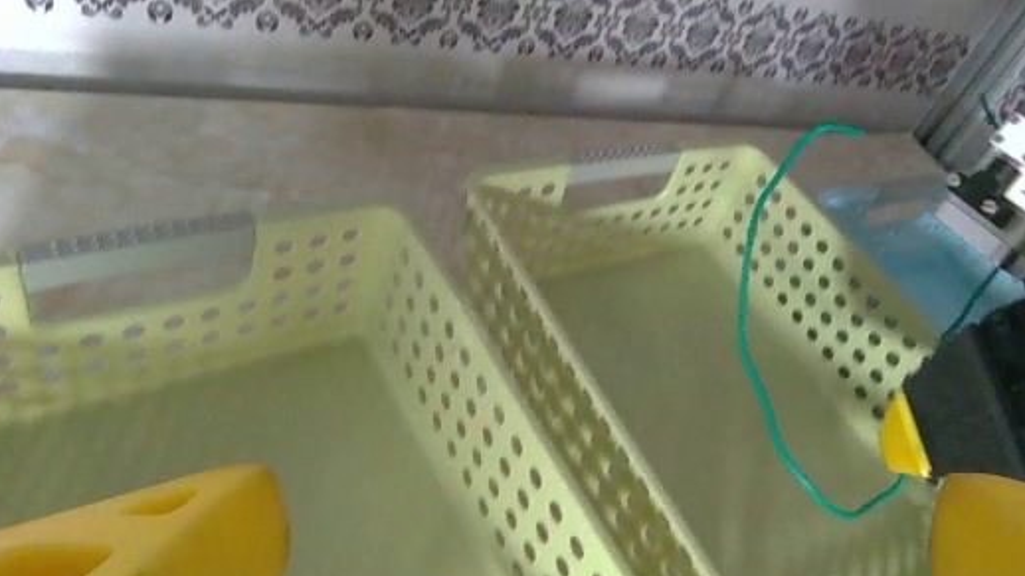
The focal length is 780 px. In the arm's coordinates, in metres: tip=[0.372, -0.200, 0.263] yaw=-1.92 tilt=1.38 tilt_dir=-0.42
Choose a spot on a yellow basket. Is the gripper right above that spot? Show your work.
Yellow basket: at (608, 299)
Going straight down, the gripper lands: below the image
Error right in the image ≈ 0.086 m
Error up in the image ≈ 0.291 m
Image right, in the arm's axes = (cos(yaw), sin(yaw)) = (cos(-1.92), sin(-1.92)) = (-0.342, -0.940)
Image up, in the arm's axes = (-sin(yaw), cos(yaw)) = (0.940, -0.342)
Move = error right × image right + error up × image up = 0.086 × (-0.342, -0.940) + 0.291 × (0.940, -0.342) = (0.244, -0.180) m
Target = tip + move = (0.372, -0.200) + (0.244, -0.180) = (0.616, -0.380) m
Distance to move = √(0.244² + (-0.180)²) = 0.303 m
Lined up (within 0.02 m)? 0.303 ≥ 0.02, so no
